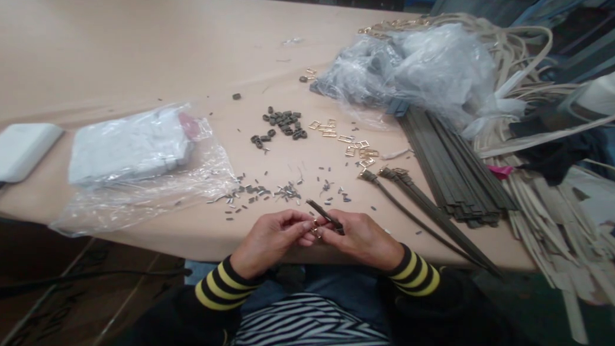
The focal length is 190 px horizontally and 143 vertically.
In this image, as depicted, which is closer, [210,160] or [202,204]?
[202,204]

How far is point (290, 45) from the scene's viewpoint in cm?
58.1

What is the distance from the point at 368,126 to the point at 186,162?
38.1cm

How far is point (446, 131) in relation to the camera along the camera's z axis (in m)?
0.376

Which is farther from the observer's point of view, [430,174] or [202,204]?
[430,174]

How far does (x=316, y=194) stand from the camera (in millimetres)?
326

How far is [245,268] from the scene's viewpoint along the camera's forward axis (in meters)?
0.203

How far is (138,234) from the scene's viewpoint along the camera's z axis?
11.46 inches

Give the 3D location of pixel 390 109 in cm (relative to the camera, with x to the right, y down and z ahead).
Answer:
(18.6, -18.9, 41.0)

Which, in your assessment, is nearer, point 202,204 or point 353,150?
point 202,204

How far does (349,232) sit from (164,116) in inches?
15.95

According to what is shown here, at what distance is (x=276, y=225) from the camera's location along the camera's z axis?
0.801 ft

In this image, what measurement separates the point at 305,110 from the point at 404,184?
296 millimetres

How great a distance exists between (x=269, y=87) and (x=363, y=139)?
0.301 meters

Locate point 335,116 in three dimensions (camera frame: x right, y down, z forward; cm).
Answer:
(6.4, -17.2, 42.3)

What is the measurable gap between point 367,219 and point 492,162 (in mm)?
302

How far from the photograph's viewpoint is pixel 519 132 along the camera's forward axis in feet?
1.035

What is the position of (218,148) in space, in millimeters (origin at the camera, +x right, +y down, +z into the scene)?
(-172, -62, 361)

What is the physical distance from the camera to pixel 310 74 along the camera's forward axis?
503 millimetres

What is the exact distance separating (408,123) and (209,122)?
17.00 inches

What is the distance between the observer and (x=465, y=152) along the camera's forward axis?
35.0 cm
